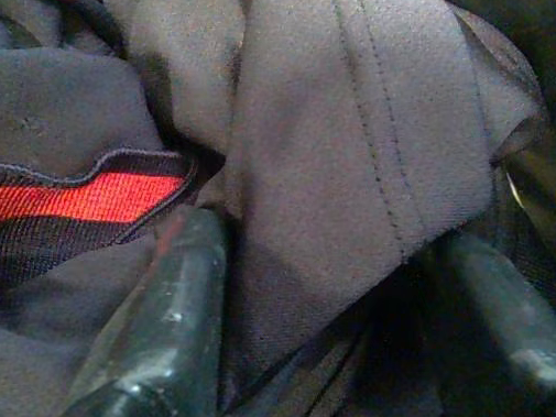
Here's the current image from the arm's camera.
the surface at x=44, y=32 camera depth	109 millimetres
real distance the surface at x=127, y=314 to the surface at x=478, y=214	60 millimetres
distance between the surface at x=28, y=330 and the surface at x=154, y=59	68 millimetres
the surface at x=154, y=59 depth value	111 millimetres
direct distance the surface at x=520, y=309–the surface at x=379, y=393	42 millimetres
